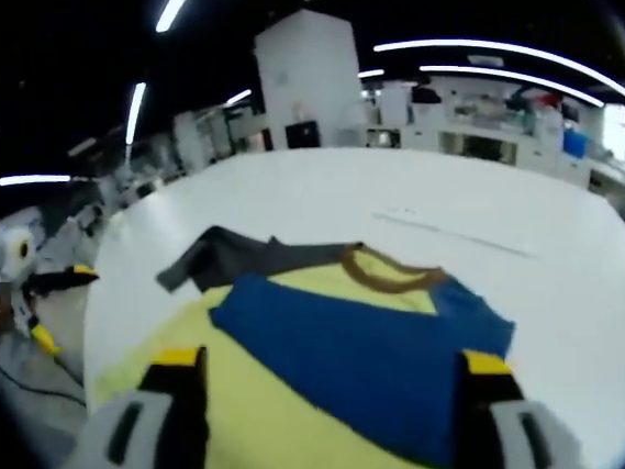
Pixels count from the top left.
Taking 9.8 cm as the threshold, is the spot at x=352, y=400 beyond it from the camera? (yes/no)
yes
Work out which of the spot at x=392, y=423 and the spot at x=348, y=349 is closer to the camera.
Closer: the spot at x=392, y=423
Where along the depth axis is the spot at x=343, y=203, counting from the camera?
Looks like 48.3 cm.
whats closer to the camera the spot at x=152, y=149 or the spot at x=157, y=205
The spot at x=157, y=205 is nearer the lens.
Find the distance between the spot at x=448, y=406 and the camera.
About 11.3 cm from the camera.
What's the length of the vector from the spot at x=157, y=205 to the spot at x=448, y=406?
roughly 119.8 cm
